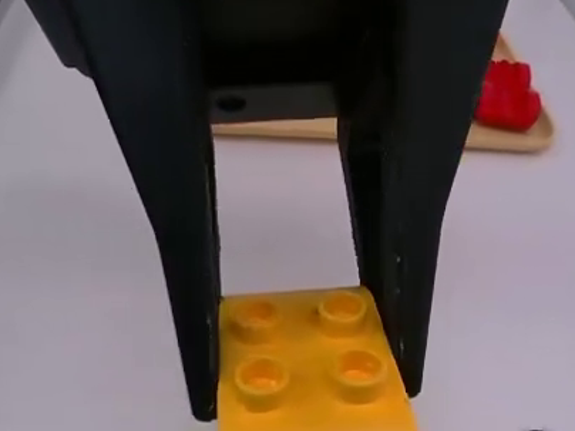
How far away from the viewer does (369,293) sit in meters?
0.116

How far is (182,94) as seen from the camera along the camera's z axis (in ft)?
0.291

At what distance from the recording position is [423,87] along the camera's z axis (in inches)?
3.68

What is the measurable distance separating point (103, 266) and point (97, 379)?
3.36 inches

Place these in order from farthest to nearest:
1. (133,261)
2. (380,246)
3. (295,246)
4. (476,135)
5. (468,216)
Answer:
(476,135)
(468,216)
(295,246)
(133,261)
(380,246)

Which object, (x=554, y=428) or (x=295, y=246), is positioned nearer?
(x=554, y=428)

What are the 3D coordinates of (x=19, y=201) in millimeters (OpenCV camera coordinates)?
(-200, -11, 411)

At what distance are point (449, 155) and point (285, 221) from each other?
1.088 ft

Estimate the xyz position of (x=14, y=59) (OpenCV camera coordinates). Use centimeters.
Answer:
(-26.0, -14.9, 53.6)

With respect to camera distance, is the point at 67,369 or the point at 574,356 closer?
the point at 67,369

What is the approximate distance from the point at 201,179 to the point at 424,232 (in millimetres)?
39

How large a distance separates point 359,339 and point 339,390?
0.60 inches

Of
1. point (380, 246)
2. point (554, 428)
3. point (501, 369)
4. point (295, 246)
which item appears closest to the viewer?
point (380, 246)

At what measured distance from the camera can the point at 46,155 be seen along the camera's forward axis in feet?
1.470

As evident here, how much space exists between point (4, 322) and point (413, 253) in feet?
1.045

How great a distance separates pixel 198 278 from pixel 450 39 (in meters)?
0.056

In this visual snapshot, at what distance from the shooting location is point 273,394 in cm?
8.9

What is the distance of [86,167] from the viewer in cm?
44.4

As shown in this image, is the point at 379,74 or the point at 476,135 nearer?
the point at 379,74

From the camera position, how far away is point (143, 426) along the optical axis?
0.994ft

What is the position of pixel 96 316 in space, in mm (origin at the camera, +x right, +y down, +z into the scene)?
(-122, 65, 349)

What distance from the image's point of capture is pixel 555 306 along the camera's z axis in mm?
396

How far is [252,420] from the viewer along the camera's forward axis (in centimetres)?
8.8
